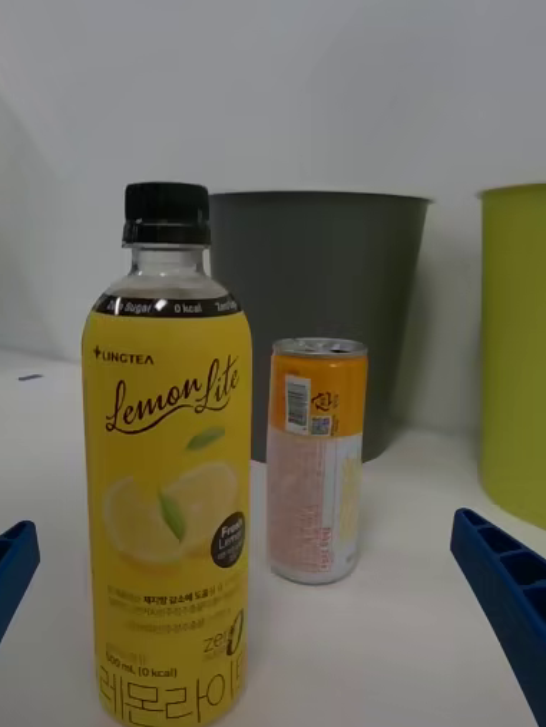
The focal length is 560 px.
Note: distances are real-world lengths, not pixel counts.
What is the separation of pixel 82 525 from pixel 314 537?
166 millimetres

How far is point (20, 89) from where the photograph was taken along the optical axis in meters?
0.777

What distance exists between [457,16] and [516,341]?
12.26 inches

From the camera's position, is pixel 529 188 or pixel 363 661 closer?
pixel 363 661

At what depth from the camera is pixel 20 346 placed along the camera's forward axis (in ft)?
2.930

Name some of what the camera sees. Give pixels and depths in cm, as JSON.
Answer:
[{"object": "yellow plastic bottle", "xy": [168, 481], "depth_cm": 18.8}, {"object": "light green bin", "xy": [543, 352], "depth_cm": 37.1}, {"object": "gray bin", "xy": [311, 296], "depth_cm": 44.5}, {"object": "small orange can", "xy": [314, 461], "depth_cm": 29.7}]

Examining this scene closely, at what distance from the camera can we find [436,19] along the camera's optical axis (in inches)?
20.05

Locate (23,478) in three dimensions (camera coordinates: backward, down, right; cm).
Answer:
(-44.3, 9.3, -20.2)

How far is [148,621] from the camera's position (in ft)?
0.653

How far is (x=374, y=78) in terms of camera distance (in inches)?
21.44

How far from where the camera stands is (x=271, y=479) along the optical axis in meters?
0.315

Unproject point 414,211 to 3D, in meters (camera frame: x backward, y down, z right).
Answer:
(-0.455, -0.121, 0.113)

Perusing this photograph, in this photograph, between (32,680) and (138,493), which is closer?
(138,493)

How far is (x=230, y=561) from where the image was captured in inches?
8.19

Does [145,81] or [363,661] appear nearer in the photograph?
[363,661]

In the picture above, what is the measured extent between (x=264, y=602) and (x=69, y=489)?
200 mm

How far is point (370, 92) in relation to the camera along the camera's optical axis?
1.803 feet

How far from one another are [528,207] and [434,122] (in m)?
0.210
